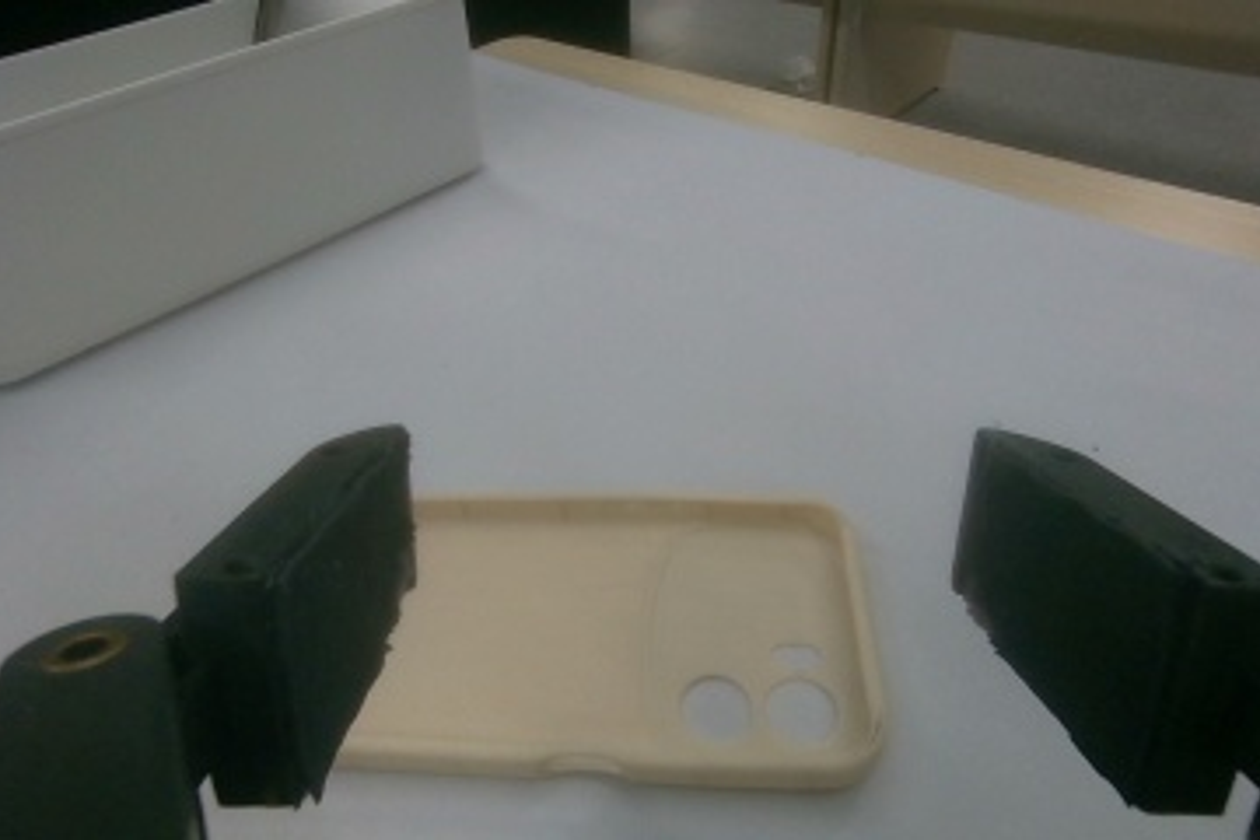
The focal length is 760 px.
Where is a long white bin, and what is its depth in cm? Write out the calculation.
Location: (61, 222)
Edges: (146, 82), (211, 289)
Size in pixels = sqrt((211 - 146)^2 + (289 - 82)^2) = 217 px
Actual size: about 8.7 cm
Distance = focal length * actual size / size in pixels = 760 * 8.7 / 217 = 30.5 cm
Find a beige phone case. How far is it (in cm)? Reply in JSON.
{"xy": [635, 638], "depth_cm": 20.3}
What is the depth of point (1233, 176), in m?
1.649
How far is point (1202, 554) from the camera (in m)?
0.065
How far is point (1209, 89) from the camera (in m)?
1.998
